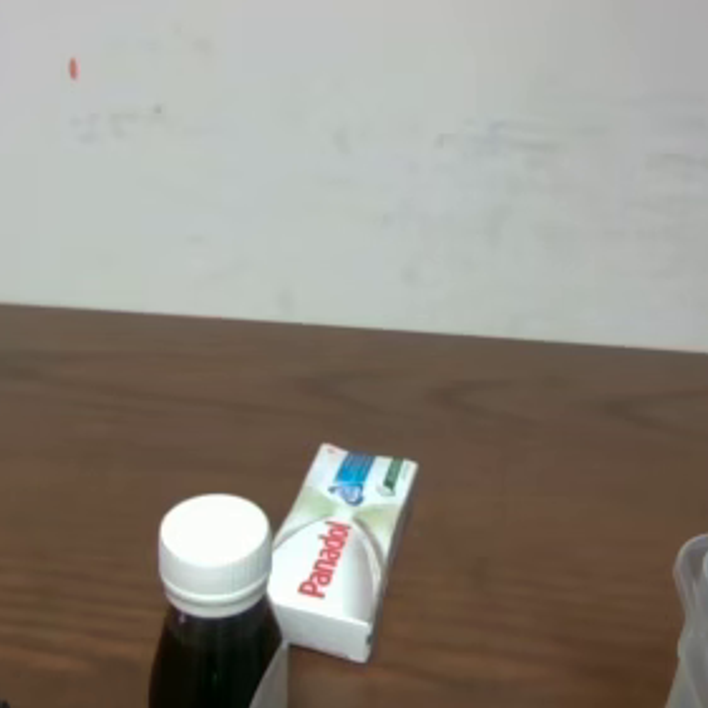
### The small box at (336, 548) and the bottle at (217, 684): which of them is farther from the lens?
The small box

### Can you measure the white cap at (212, 530) to the small box at (336, 548)? Roughly is fine. Say it as you would aloud.
Five inches

### Does the white cap measure less than 0.5 inches from side to side? Yes or no?
No

### Say the depth of the white cap. Roughly is fine. Say it as you would aloud.
Nine inches

